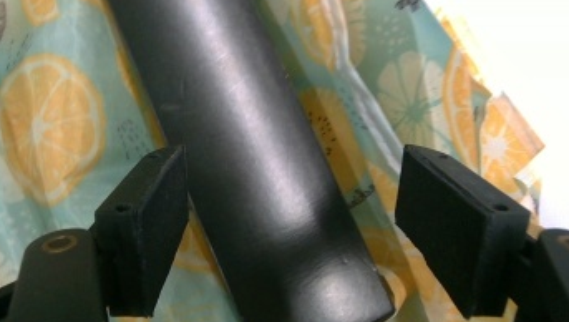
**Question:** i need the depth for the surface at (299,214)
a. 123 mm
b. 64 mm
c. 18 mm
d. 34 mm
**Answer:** a

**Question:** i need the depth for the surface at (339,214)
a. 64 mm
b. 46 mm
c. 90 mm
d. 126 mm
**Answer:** d

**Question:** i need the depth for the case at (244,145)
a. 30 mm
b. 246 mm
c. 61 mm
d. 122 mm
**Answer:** d

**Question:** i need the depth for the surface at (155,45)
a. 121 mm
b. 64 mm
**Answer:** a

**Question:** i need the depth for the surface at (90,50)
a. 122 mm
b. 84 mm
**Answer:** a

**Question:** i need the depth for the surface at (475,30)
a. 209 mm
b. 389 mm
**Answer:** a

